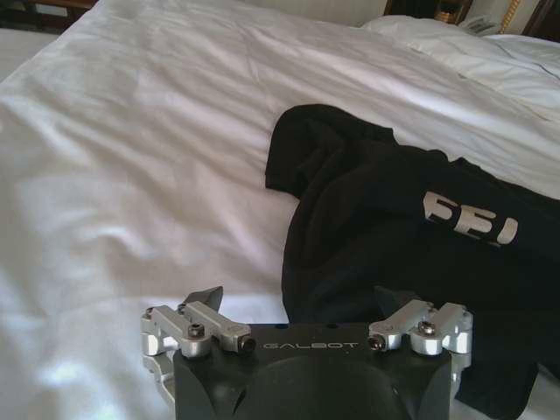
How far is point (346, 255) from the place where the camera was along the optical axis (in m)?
0.28

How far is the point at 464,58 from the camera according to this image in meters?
1.08

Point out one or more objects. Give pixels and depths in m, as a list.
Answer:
- black fabric (411,237): 0.342 m

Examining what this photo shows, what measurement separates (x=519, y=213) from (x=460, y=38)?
41.82 inches

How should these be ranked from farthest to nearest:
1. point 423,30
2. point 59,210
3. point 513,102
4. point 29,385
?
point 423,30 → point 513,102 → point 59,210 → point 29,385

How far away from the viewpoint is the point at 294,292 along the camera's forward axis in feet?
0.83

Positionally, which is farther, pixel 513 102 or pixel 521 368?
pixel 513 102

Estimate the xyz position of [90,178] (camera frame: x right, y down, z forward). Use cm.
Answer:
(-18.7, -3.6, 33.6)

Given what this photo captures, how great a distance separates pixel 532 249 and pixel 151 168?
40.7 cm

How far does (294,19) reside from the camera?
1.25m

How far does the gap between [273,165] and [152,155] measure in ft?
0.45

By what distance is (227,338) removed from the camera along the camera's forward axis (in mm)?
133

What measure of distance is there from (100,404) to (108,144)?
0.29 m

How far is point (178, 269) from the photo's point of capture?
0.27 metres

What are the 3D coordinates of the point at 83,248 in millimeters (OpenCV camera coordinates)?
(-158, 27, 273)

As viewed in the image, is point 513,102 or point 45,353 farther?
point 513,102

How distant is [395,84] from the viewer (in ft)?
2.53

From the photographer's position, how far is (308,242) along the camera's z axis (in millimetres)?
289
